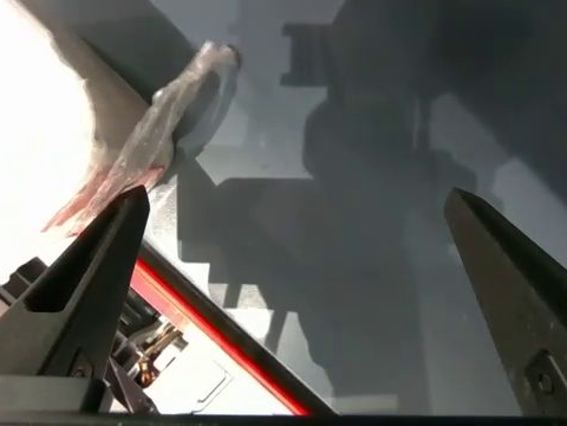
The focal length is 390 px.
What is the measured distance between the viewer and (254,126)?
0.162 metres

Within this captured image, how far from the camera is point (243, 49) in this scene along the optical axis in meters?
0.158

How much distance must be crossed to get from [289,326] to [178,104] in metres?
0.106

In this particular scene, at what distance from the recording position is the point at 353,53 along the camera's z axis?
0.159m

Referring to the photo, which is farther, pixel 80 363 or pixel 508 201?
pixel 508 201

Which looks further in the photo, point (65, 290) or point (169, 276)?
point (169, 276)

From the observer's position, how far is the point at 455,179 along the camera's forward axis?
166 mm

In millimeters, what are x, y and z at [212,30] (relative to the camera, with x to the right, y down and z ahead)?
(-30, -75, 157)

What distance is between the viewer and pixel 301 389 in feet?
0.567

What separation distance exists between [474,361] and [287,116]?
0.442 feet

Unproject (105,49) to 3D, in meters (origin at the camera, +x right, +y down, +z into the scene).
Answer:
(-0.075, -0.069, 0.158)

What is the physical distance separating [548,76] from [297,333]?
0.151 m

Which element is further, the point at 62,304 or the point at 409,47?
the point at 409,47

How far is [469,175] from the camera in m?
0.166

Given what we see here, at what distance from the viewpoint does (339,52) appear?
15.9cm

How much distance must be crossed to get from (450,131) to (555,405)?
113 millimetres

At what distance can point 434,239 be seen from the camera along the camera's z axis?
0.168 metres

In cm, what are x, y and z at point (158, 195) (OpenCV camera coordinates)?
(-5.4, -0.7, 16.6)

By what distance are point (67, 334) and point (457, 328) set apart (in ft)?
0.515

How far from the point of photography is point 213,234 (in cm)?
16.7

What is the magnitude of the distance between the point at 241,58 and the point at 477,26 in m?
0.098
